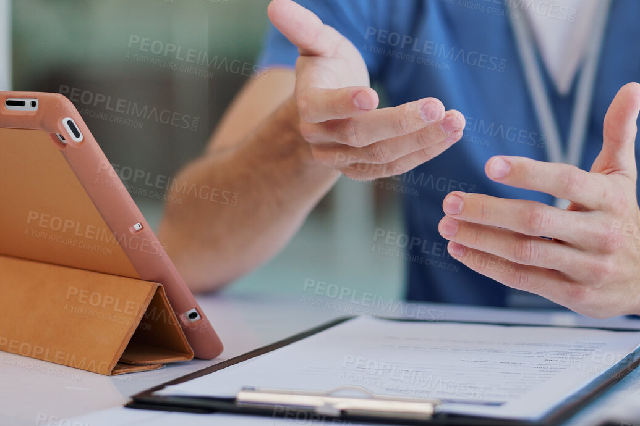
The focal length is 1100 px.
Operator: Give me the range from the camera to the black clipboard clip at (341,402). Measure in m.
Robot: 0.609 metres
Operator: How far is the white paper document at (436,364) from me, looking through this camera? Measure in m.
Robot: 0.693 metres
